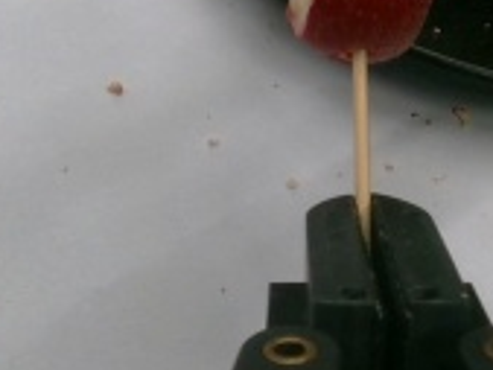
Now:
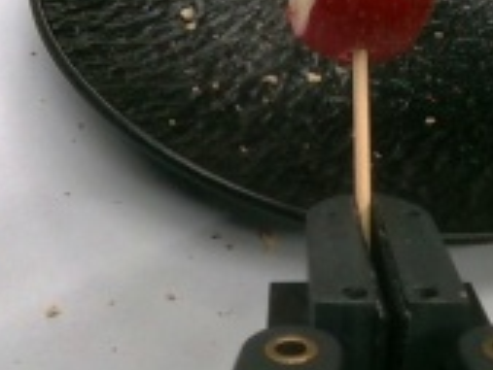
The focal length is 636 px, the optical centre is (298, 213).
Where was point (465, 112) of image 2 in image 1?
out of view
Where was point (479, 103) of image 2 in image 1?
out of view
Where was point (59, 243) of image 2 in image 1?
[281, 128]
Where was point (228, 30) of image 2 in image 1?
out of view
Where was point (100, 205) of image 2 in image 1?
[306, 93]
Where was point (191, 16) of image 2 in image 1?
out of view
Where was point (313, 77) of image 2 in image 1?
out of view
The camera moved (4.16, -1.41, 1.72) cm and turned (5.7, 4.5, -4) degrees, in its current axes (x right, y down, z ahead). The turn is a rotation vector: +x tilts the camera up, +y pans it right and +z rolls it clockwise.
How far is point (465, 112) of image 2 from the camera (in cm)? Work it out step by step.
Match in image 1: out of view, so can't triangulate
Depth by eye ≈ 21.0 cm
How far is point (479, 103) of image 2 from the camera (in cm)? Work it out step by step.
Match in image 1: out of view, so can't triangulate
Depth by eye ≈ 21.5 cm
